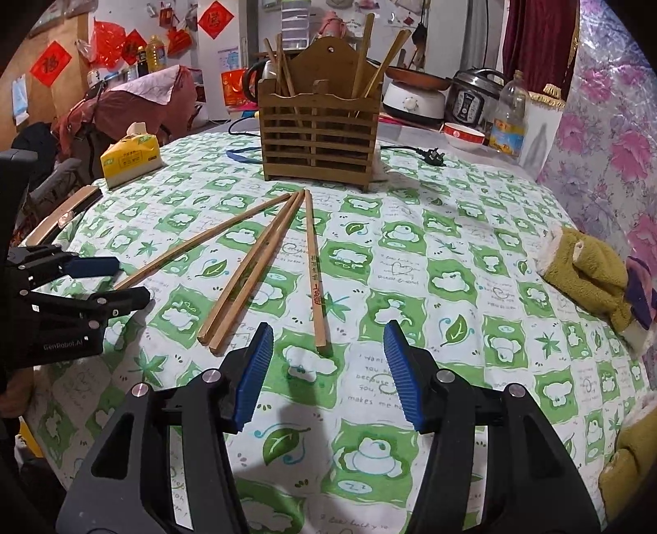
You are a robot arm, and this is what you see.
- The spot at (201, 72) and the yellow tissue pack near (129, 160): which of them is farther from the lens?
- That's the spot at (201, 72).
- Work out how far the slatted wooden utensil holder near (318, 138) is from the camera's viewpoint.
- The depth is 27.8 cm.
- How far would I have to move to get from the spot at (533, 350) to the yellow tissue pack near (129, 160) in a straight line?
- Around 59.3 cm.
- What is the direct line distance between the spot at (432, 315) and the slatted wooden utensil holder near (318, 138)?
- They're about 23.4 cm apart.
